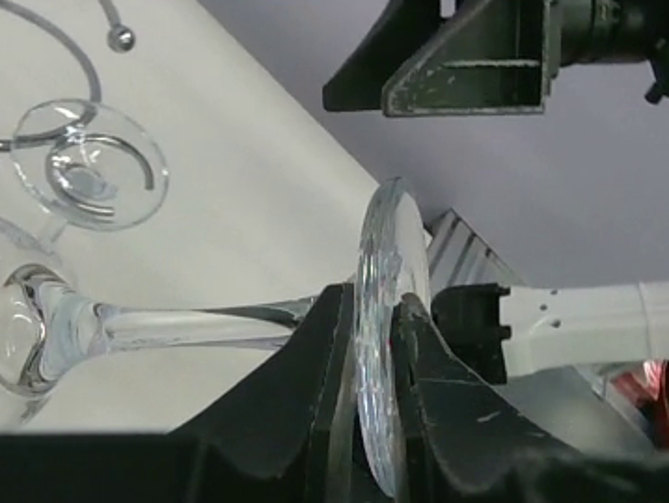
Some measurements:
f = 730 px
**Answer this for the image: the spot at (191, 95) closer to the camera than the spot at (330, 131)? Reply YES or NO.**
YES

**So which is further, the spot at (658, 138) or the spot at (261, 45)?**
the spot at (261, 45)

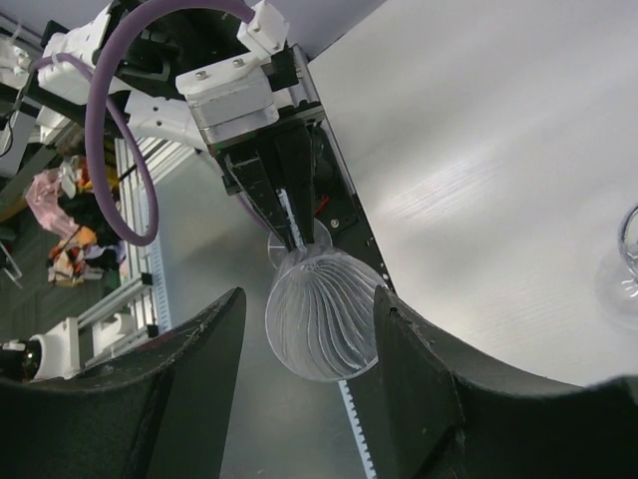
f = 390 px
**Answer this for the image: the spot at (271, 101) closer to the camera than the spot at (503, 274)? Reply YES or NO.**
YES

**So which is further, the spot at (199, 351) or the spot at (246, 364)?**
the spot at (246, 364)

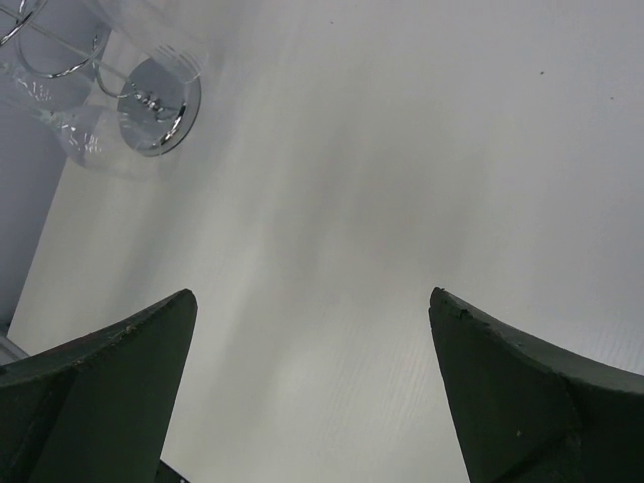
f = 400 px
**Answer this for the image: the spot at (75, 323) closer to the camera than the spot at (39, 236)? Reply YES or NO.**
YES

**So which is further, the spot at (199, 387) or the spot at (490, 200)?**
the spot at (199, 387)

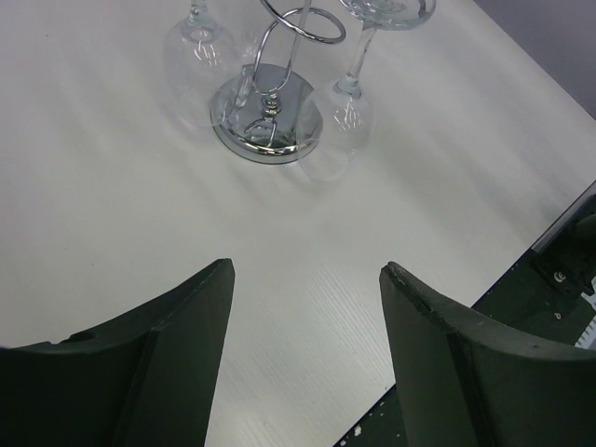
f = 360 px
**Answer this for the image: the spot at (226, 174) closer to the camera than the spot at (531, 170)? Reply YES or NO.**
YES

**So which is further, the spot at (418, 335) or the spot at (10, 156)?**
the spot at (10, 156)

